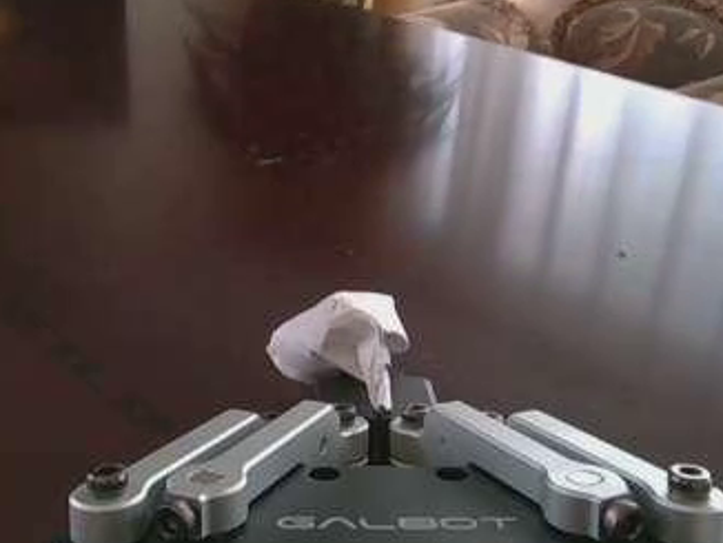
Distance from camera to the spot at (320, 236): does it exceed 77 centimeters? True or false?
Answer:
False.
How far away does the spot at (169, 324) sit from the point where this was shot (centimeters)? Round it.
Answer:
~26 centimeters.
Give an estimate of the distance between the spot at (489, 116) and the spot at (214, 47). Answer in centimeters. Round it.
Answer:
~18 centimeters.
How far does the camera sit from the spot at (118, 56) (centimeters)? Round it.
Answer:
~47 centimeters.
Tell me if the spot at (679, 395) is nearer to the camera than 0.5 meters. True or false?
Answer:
True.
